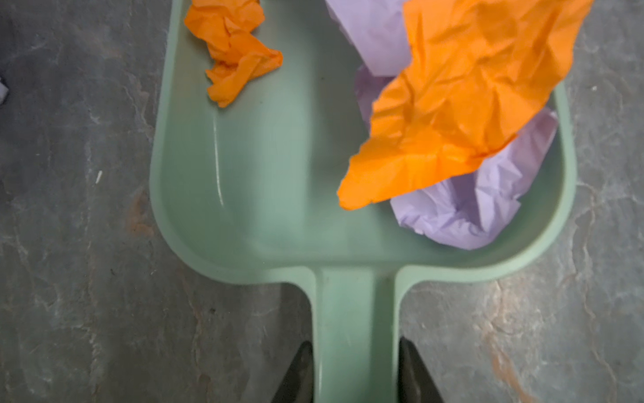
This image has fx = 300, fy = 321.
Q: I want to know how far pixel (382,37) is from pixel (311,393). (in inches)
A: 3.8 in.
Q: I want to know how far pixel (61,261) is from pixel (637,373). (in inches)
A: 9.6 in.
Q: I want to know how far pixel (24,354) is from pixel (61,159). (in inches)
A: 3.2 in.
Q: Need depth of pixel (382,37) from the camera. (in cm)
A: 9.0 cm.
